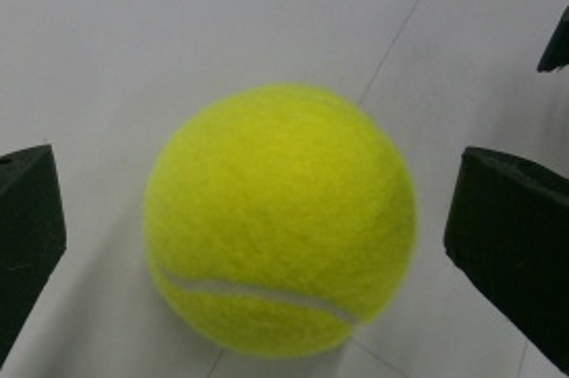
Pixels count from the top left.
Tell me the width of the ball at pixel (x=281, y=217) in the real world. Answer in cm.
5.9 cm.
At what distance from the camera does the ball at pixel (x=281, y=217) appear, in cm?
8.4 cm.
